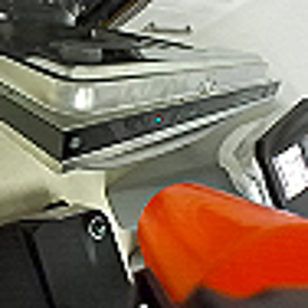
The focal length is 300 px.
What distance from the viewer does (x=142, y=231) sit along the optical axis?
16.6 cm

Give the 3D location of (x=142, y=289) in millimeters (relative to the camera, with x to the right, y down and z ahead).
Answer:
(-5, 61, 133)

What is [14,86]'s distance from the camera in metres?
0.339

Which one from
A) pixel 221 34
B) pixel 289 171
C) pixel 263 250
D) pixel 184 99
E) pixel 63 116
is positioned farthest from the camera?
pixel 221 34

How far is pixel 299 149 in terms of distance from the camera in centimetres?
80.2

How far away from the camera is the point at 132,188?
1086 mm

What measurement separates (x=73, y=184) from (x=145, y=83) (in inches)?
31.47

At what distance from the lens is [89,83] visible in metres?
0.308

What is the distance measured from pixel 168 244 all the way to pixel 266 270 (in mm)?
43

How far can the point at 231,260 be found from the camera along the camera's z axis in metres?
0.117

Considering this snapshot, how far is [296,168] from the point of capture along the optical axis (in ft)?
2.565

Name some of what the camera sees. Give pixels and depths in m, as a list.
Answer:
- orange bowl [240, 240]: 0.121 m

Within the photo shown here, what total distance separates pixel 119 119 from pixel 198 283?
0.240m

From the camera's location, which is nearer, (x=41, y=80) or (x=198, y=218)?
(x=198, y=218)

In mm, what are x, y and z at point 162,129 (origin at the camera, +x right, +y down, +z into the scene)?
(10, -34, 412)

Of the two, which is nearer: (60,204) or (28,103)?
(28,103)

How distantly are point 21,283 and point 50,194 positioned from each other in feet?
1.346

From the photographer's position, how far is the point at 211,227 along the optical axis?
0.443ft
